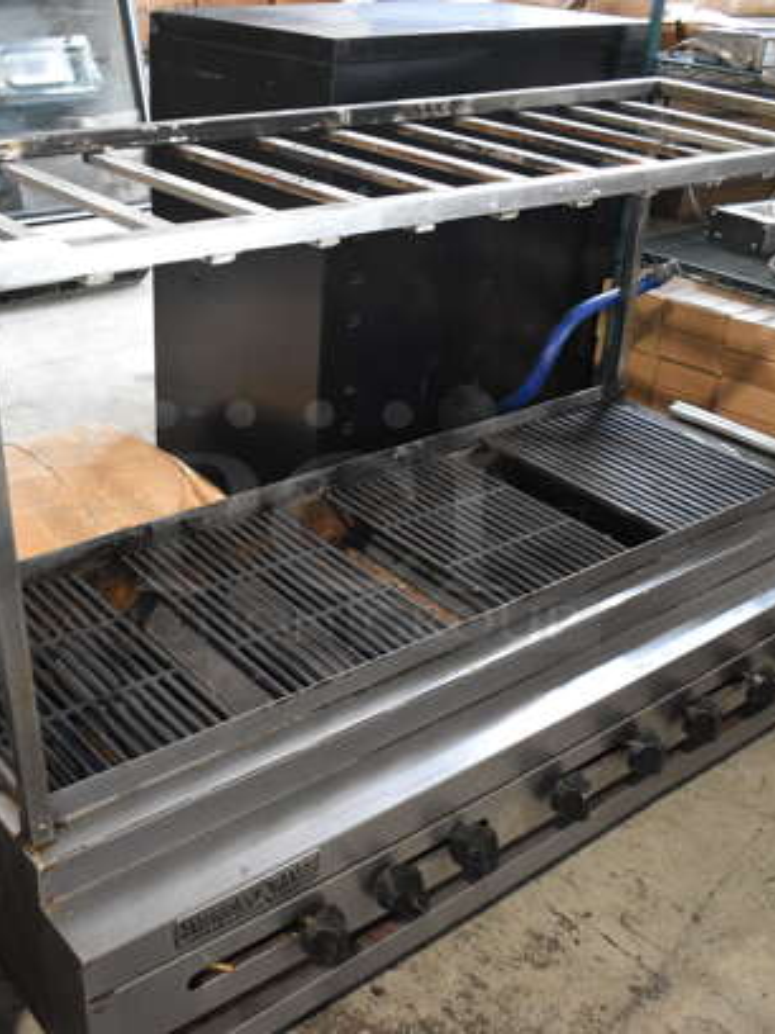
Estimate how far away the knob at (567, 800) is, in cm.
161.7
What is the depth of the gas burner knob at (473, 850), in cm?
151.9
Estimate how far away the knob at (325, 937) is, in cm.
138.6
